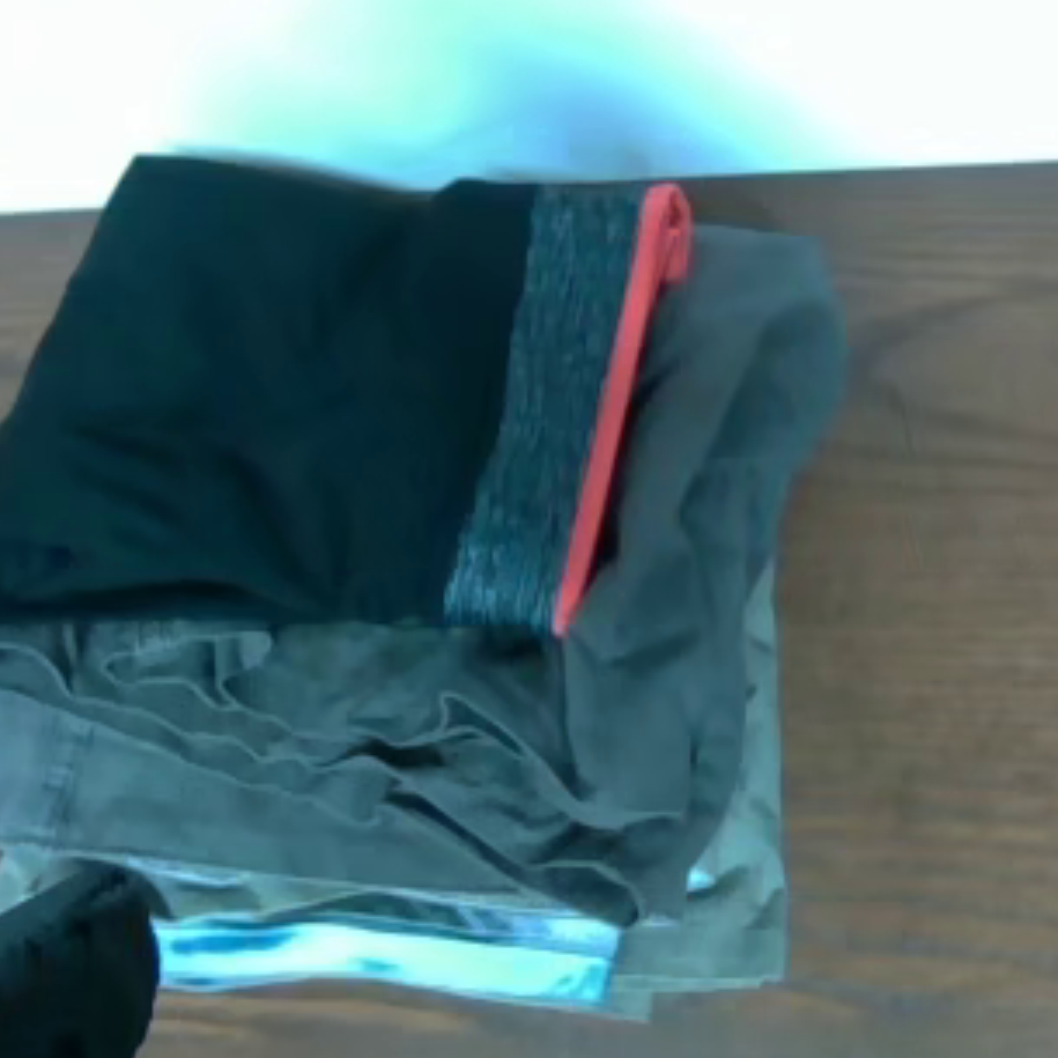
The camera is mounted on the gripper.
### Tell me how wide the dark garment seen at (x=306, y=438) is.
8.0 inches

